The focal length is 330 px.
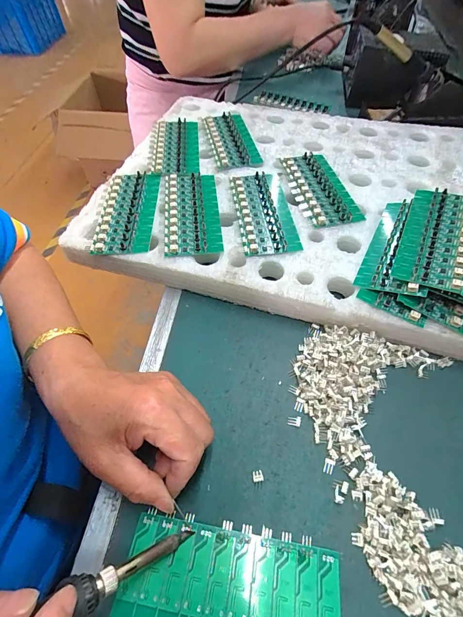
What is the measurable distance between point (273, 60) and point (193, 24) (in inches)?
6.92

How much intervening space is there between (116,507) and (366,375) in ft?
0.738

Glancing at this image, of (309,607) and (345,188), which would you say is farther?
(345,188)

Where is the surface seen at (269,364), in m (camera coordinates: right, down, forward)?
(0.036, 0.052, 0.308)

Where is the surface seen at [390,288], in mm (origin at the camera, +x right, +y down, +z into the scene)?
(147, -18, 302)

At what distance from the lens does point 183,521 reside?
0.234 meters

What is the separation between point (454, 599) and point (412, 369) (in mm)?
160

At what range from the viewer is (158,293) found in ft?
4.406

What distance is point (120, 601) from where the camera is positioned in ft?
0.674

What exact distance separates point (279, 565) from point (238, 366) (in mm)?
149

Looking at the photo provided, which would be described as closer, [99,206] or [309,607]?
[309,607]

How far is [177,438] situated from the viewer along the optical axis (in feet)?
0.694

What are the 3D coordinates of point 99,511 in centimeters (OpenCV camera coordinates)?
(-9.8, 15.0, 24.2)

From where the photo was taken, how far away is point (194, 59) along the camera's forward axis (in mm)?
704

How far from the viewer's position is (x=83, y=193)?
6.005ft

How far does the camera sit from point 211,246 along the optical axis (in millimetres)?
349

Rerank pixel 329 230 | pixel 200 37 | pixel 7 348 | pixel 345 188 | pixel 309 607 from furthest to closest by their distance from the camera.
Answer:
pixel 200 37, pixel 345 188, pixel 329 230, pixel 7 348, pixel 309 607

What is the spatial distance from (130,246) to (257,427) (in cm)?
22.5

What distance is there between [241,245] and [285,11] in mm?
670

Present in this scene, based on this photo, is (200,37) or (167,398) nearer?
(167,398)

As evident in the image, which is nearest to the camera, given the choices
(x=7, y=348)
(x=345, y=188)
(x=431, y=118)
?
(x=7, y=348)

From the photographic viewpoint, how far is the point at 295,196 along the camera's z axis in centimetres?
39.3

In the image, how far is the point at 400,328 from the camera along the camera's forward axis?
0.972ft
